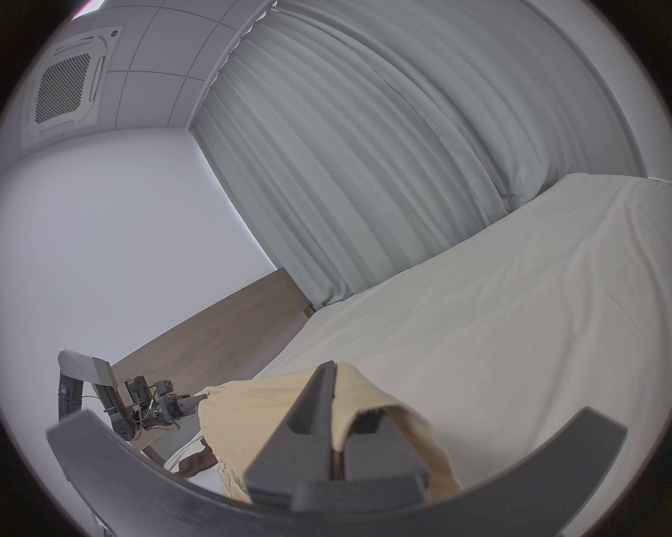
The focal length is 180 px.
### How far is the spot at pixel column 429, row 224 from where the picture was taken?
That's 91.2 cm.

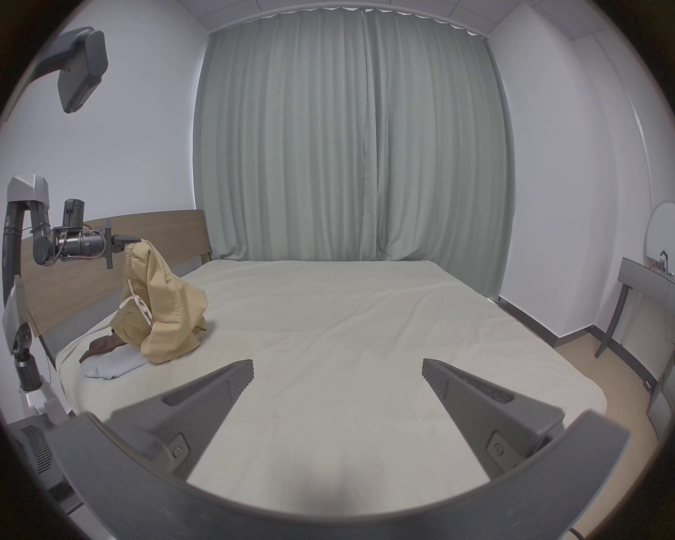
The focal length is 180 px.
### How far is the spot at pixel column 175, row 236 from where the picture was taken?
That's 106.9 cm.

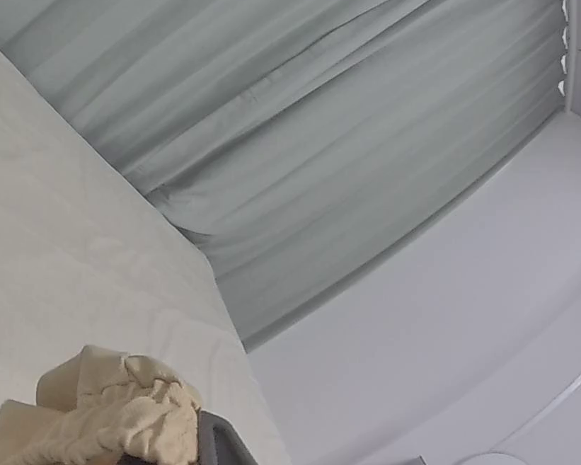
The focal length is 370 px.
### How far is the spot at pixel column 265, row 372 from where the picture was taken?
That's 214.8 cm.

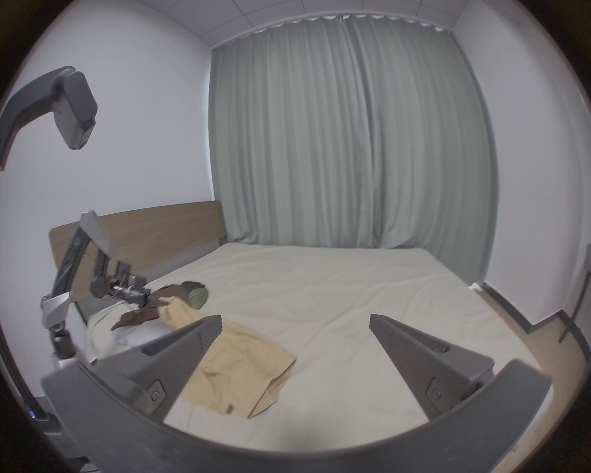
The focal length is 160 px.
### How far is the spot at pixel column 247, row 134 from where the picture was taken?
That's 136.5 cm.

